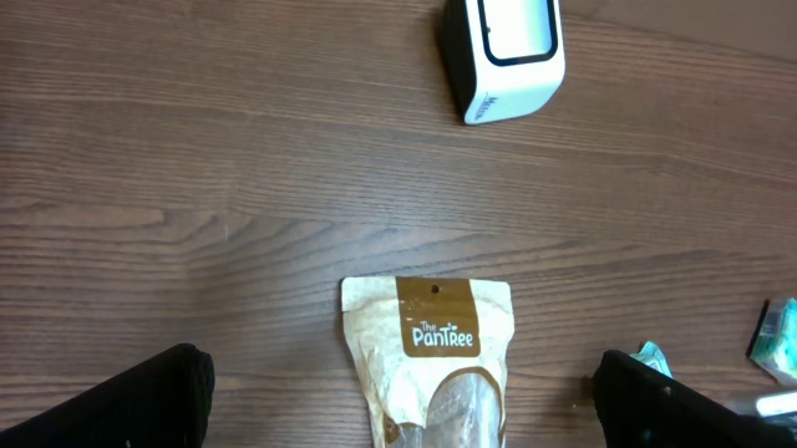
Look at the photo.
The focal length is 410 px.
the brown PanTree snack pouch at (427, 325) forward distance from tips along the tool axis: 17.8 cm
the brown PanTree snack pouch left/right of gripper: Right
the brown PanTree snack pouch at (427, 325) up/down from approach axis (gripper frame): 13.6 cm down
